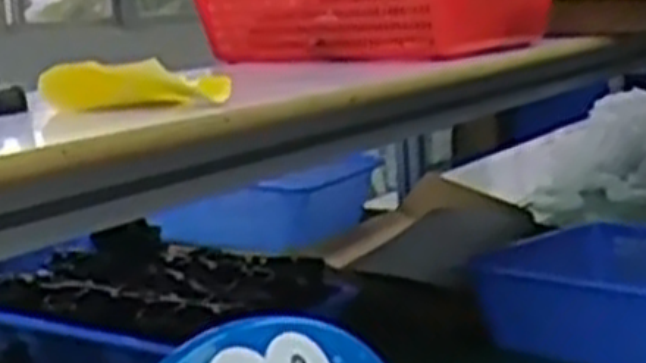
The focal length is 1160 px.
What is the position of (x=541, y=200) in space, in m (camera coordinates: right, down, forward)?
(0.432, 0.038, 2.297)

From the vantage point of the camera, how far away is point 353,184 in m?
1.72

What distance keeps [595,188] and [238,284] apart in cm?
114.8

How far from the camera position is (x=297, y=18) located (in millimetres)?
1208

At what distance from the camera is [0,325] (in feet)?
3.97

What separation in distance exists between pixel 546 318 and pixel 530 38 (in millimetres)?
321

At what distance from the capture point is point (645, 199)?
2.14 metres

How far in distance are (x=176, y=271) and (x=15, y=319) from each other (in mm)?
184

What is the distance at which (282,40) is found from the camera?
124.1cm

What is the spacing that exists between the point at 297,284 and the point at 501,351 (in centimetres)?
32.8

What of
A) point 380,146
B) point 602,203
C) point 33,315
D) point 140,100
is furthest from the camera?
point 602,203

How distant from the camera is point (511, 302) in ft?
4.42

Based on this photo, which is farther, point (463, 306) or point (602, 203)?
point (602, 203)

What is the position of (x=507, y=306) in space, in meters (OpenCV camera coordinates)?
(0.215, 0.146, 1.354)

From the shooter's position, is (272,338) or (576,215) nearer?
(272,338)

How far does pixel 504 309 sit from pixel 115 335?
47.7cm

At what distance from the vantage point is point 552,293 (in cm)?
128.7

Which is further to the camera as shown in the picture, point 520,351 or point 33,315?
point 520,351

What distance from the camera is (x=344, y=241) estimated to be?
6.010 ft

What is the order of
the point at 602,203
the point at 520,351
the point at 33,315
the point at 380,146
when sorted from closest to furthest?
the point at 33,315 → the point at 520,351 → the point at 380,146 → the point at 602,203

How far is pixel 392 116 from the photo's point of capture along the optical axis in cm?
161.3

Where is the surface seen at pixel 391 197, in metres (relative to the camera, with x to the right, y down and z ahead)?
(0.106, 0.025, 1.798)

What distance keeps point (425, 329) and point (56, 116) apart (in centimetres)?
81.5
